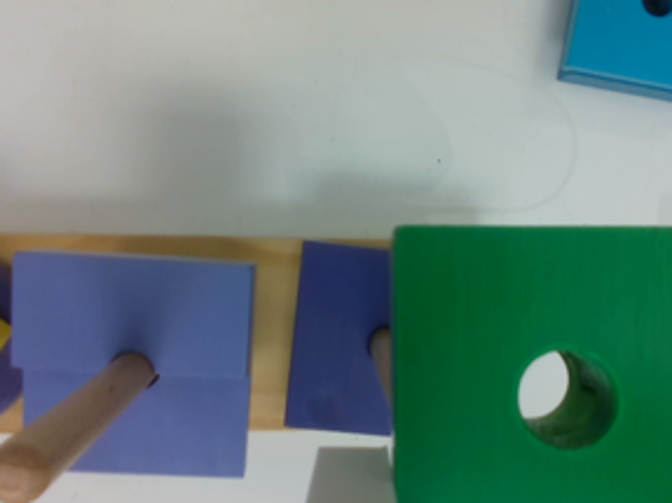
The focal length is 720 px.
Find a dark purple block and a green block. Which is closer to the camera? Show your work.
Dark purple block: pixel (336, 394), depth: about 30.1 cm
Green block: pixel (626, 473), depth: about 10.4 cm
Compare the depths: 10.4 < 30.1
Closer to the camera: green block
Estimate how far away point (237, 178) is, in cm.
32.3
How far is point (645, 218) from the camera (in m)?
0.338
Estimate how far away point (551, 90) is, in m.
0.330
